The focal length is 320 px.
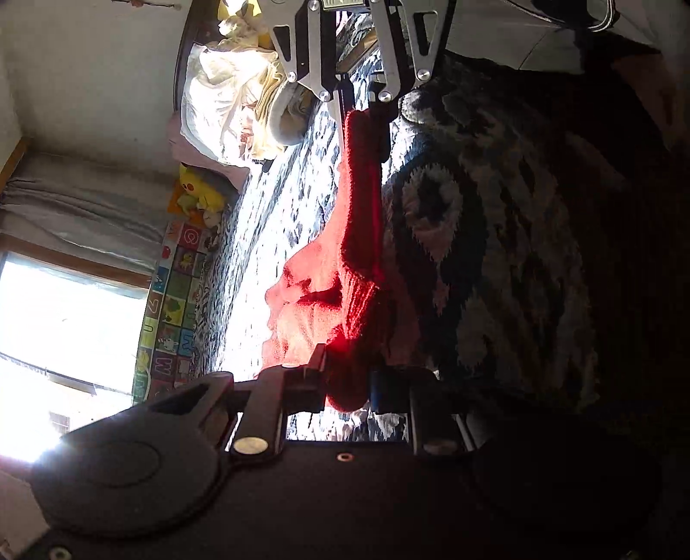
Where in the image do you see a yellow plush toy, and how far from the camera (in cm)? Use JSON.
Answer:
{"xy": [194, 189], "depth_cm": 182.5}

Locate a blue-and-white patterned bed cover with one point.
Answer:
(276,224)

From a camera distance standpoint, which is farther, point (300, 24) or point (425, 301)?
point (425, 301)

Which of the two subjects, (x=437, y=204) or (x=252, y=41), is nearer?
(x=437, y=204)

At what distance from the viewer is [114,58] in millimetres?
1010

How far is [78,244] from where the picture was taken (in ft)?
4.88

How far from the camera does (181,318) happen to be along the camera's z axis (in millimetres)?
1787

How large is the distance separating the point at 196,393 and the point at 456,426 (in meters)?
0.07

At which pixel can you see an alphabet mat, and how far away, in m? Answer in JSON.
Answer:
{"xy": [172, 301], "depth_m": 1.773}

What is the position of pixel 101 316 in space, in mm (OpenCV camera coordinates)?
(-1507, 236, 1541)

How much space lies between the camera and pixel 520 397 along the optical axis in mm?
76

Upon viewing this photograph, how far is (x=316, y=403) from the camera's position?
0.10 meters

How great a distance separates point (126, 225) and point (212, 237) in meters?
0.61

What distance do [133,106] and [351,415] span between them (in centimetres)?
195.9

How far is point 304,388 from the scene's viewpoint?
0.10m

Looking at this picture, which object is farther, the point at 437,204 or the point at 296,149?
the point at 296,149

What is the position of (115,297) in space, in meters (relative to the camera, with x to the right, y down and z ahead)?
(-1.473, 0.121, 1.665)

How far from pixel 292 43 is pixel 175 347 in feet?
6.34

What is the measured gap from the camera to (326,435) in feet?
0.88

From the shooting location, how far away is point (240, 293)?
871 millimetres

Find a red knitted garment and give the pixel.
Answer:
(345, 275)
